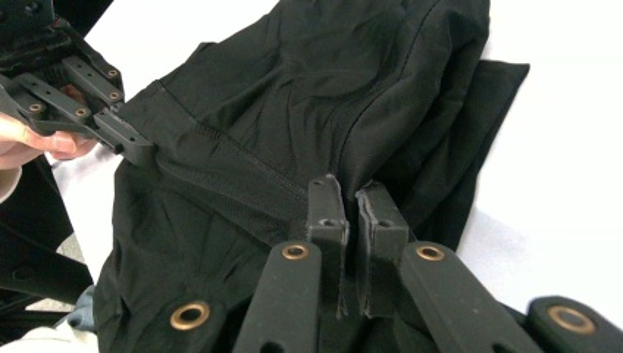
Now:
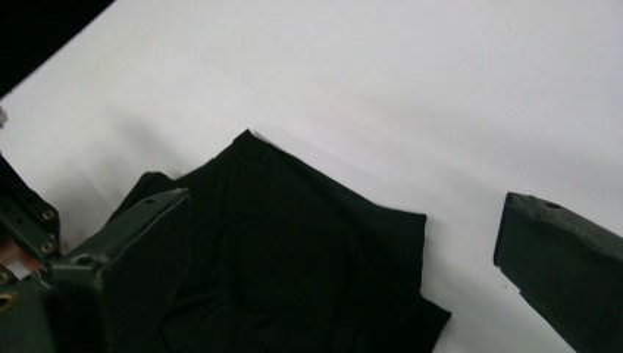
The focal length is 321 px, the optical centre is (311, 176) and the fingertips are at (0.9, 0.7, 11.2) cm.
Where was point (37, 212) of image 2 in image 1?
[103, 70]
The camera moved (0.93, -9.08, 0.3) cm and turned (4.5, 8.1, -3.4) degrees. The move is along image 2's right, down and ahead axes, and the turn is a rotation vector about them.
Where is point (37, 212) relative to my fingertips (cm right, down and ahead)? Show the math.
In image 1: (103, 70)
Lens distortion: small
With the camera's turn undone = (103, 70) rotated by (-4.5, -8.1, 3.4) degrees = (45, 73)
Disparity in y = 73 - 212 = -139 px
Pixels from centre = 73 - 176 = -103 px
Depth = (focal length * move down - pixels from centre * move ahead) / disparity = (321 * (-9.08) - (-103) * 0.3) / (-139) = (-2914.68 - (-30.9)) / (-139) = -2883.78 / (-139) = 20.7 cm
Right of the camera ~ -17.9 cm
Down from the camera ~ 2.4 cm
From the fingertips = (right, down, depth) - fingertips = (-17.9, 2.4, 20.7) - (0.9, 0.7, 11.2) = (-18.8, 1.7, 9.5) cm
Would the fingertips close on that exact spot? no
